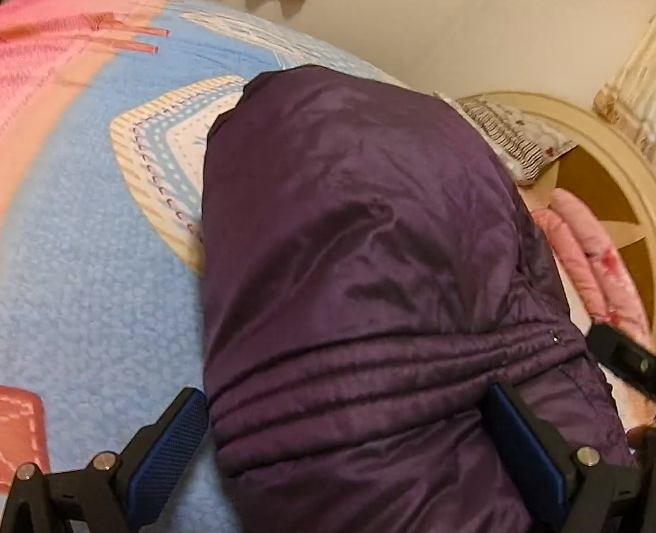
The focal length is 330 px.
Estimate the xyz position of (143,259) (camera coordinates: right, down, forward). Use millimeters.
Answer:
(-90, -5, 144)

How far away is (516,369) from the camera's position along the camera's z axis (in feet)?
0.325

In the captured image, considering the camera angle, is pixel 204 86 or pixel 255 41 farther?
pixel 255 41

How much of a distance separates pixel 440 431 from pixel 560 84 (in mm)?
1780

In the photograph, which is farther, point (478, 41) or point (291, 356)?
point (478, 41)

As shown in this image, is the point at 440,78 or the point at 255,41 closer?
the point at 255,41

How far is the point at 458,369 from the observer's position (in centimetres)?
8.5

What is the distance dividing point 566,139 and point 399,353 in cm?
153.7

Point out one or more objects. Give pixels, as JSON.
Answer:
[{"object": "dark purple quilted jacket", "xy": [362, 263]}, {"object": "cream headboard", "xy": [637, 187]}]

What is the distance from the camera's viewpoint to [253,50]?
48.1 cm

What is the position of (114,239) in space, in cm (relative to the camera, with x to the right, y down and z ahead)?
(-10.6, -1.6, 14.0)

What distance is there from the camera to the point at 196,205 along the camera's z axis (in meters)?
0.187

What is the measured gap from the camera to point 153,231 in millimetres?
157

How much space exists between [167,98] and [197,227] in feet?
0.533

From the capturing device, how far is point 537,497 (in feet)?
0.182

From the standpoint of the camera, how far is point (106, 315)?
4.60 inches

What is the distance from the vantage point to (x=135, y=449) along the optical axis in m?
0.065

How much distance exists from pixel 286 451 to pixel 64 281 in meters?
0.122
